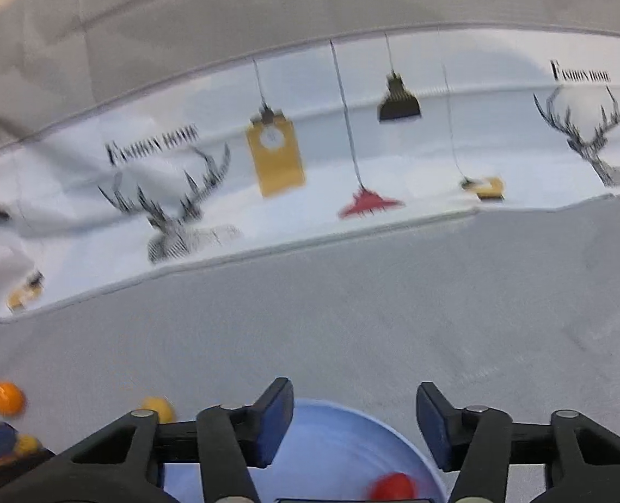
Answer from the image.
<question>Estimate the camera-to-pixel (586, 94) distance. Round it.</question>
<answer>48 centimeters</answer>
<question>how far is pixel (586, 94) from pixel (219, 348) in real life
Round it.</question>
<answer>61 centimeters</answer>
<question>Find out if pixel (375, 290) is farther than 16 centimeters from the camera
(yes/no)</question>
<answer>Yes</answer>
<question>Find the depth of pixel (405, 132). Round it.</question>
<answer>52 centimeters</answer>
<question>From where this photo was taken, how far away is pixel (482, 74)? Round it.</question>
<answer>48 centimeters</answer>
